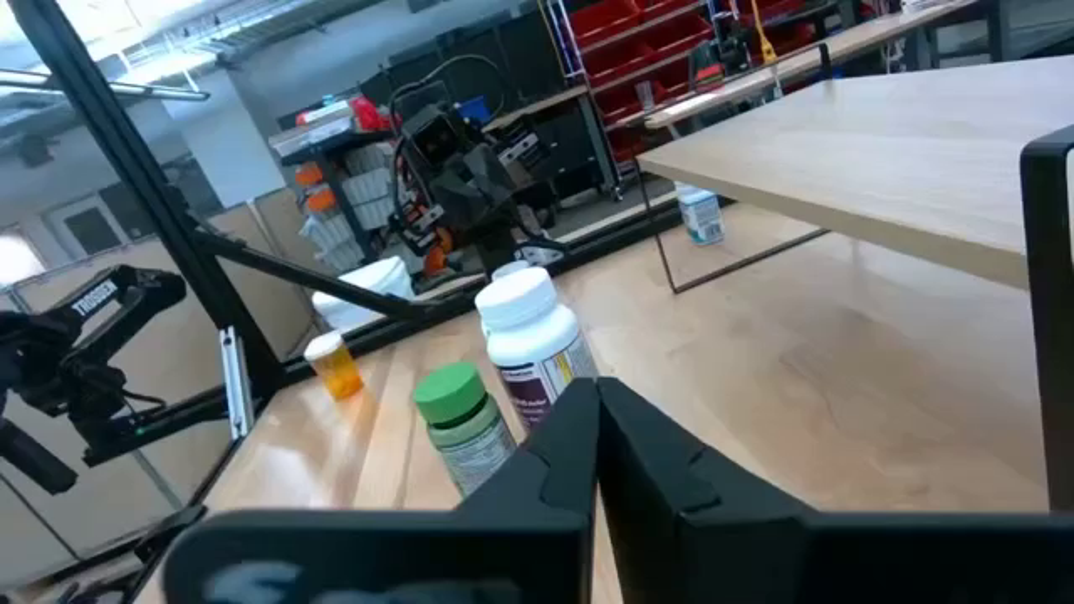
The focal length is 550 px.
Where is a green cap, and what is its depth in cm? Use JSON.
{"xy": [448, 393], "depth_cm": 33.0}
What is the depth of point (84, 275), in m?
2.04
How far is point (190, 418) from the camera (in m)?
0.75
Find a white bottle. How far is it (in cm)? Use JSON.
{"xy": [539, 351], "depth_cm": 33.6}
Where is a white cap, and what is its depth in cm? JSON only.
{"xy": [516, 299], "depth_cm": 33.5}
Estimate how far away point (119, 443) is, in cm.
75.0
